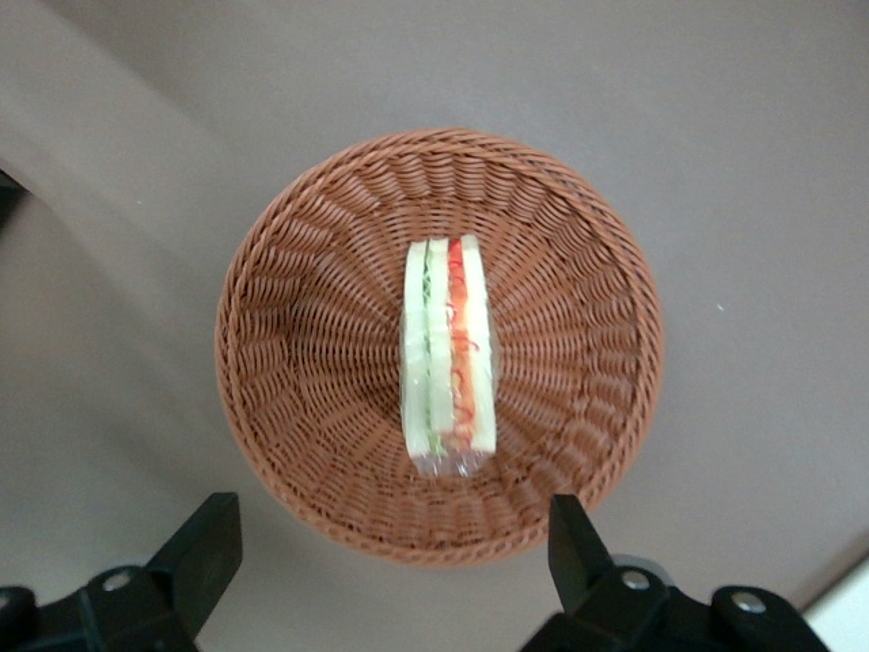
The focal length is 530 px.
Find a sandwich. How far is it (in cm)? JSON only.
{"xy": [447, 356], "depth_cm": 30.2}
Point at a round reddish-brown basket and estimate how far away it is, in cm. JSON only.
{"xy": [307, 273], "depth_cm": 37.8}
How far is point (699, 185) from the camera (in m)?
0.375
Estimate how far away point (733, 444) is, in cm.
41.0
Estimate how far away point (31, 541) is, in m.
0.425
